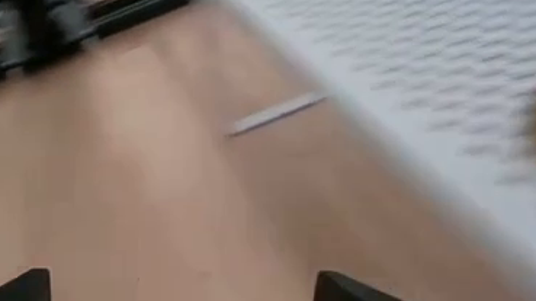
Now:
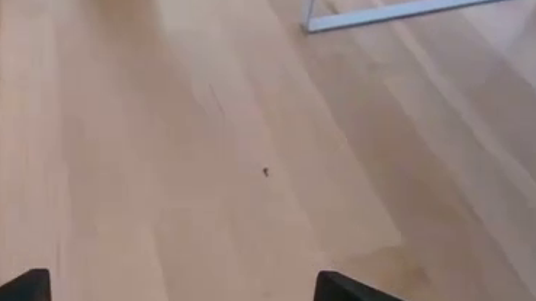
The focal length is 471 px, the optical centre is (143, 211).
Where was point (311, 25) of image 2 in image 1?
[233, 129]
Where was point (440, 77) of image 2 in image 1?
[349, 154]
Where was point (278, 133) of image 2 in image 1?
[211, 236]
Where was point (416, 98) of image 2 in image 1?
[329, 178]
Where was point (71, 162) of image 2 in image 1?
hidden
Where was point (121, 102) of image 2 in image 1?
[77, 233]
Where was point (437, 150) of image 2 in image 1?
[352, 224]
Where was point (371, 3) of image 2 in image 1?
[284, 97]
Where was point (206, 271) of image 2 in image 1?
out of view
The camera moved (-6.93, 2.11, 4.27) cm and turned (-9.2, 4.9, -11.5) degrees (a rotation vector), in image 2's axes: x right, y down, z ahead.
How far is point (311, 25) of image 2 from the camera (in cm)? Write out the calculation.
In image 1: (233, 129)
Lens distortion: small
Without the rotation = (233, 129) rotated by (9.2, -4.9, 11.5) degrees = (217, 67)
Shift in x = 217 − 311 = -94 px
Pixels from centre = 217 − 143 = 74 px
Depth = (focal length × move right − pixels from centre × move ahead) / shift = (471 × (-6.93) − 74 × 4.27) / (-94) = (-3264.03 − 315.98) / (-94) = -3580.01 / (-94) = 38.1 cm
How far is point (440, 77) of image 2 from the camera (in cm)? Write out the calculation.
In image 1: (349, 154)
Lens distortion: small
Without the rotation = (349, 154) rotated by (9.2, -4.9, 11.5) degrees = (322, 117)
Shift in x = 322 − 440 = -118 px
Pixels from centre = 322 − 143 = 179 px
Depth = (focal length × move right − pixels from centre × move ahead) / shift = (471 × (-6.93) − 179 × 4.27) / (-118) = (-3264.03 − 764.33) / (-118) = -4028.36 / (-118) = 34.1 cm
